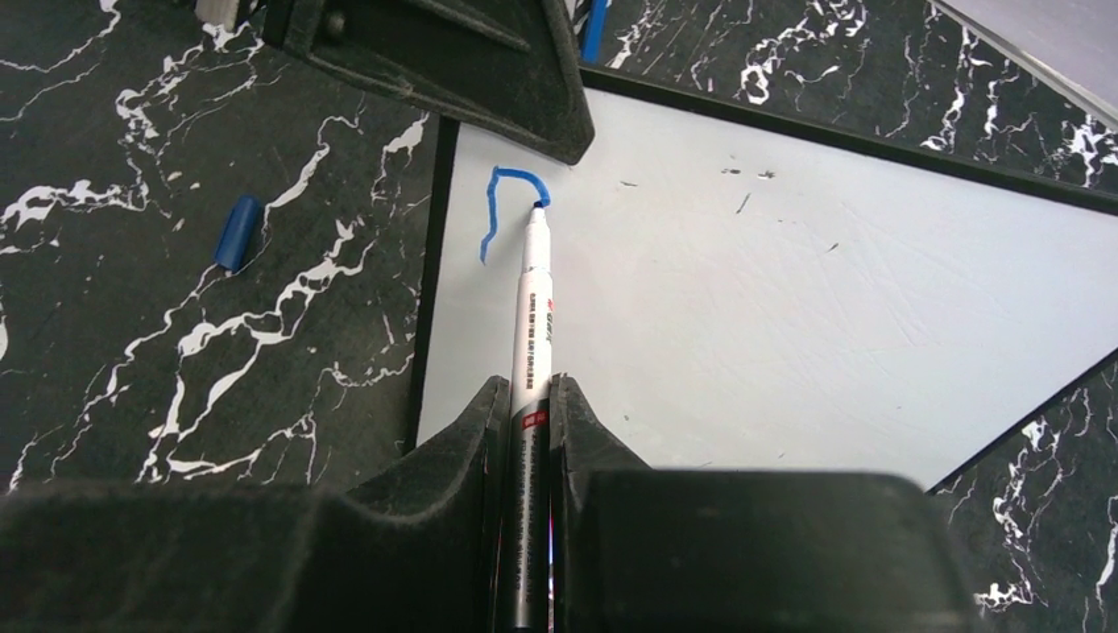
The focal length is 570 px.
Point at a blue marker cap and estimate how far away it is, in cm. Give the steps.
Location: (239, 230)
Edges: (225, 267), (251, 195)
Span in pixels = sqrt((251 - 225)**2 + (267 - 195)**2) = 77 px
True span ~ 4.2 cm
Distance = focal length * true span / span in pixels = 570 * 4.2 / 77 = 31.1 cm
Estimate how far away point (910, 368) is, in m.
0.245
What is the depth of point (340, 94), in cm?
34.0
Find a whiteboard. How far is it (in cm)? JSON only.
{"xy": [836, 326], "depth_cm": 22.4}
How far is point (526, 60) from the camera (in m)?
0.147
